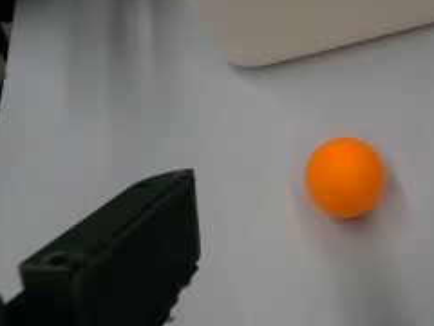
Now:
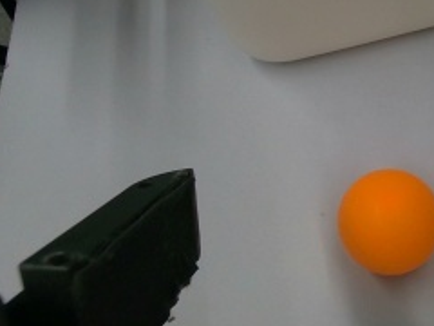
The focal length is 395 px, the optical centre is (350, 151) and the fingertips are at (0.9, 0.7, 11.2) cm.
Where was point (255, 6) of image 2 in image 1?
[235, 16]
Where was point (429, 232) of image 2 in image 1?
[375, 183]
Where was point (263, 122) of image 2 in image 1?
[242, 115]
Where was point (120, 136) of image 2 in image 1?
[116, 133]
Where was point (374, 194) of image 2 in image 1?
[332, 155]
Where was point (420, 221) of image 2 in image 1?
[367, 174]
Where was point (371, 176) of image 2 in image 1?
[330, 143]
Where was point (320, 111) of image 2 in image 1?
[290, 104]
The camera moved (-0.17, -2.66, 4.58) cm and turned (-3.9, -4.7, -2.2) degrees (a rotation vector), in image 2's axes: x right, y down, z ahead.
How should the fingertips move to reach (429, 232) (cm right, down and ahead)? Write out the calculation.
In image 1: (375, 183)
Lens distortion: small
With the camera's turn undone = (375, 183) rotated by (3.9, 4.7, 2.2) degrees = (407, 158)
Parallax in y = 158 - 232 = -74 px
Pixels from centre = 158 - 151 = 7 px
Depth = (focal length * move down - pixels from centre * move ahead) / parallax = (395 * (-2.66) - 7 * 4.58) / (-74) = (-1050.7 - 32.06) / (-74) = -1082.76 / (-74) = 14.6 cm
Right of the camera = (x - centre x) * depth / focal length = (429 - 350) * 14.6 / 395 = 2.9 cm
Down from the camera = (y - centre y) * depth / focal length = (232 - 151) * 14.6 / 395 = 3.0 cm
From the fingertips = (right, down, depth) - fingertips = (2.9, 3.0, 14.6) - (0.9, 0.7, 11.2) = (2.0, 2.3, 3.4) cm
Between the fingers? no
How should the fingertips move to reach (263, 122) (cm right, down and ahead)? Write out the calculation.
In image 1: (242, 115)
Lens distortion: small
With the camera's turn undone = (242, 115) rotated by (3.9, 4.7, 2.2) degrees = (277, 85)
Parallax in y = 85 - 122 = -37 px
Pixels from centre = 85 - 151 = -66 px
Depth = (focal length * move down - pixels from centre * move ahead) / parallax = (395 * (-2.66) - (-66) * 4.58) / (-37) = (-1050.7 - (-302.28)) / (-37) = -748.42 / (-37) = 20.2 cm
Right of the camera = (x - centre x) * depth / focal length = (263 - 350) * 20.2 / 395 = -4.4 cm
Down from the camera = (y - centre y) * depth / focal length = (122 - 151) * 20.2 / 395 = -1.5 cm
From the fingertips = (right, down, depth) - fingertips = (-4.4, -1.5, 20.2) - (0.9, 0.7, 11.2) = (-5.3, -2.2, 9.0) cm
Between the fingers? no
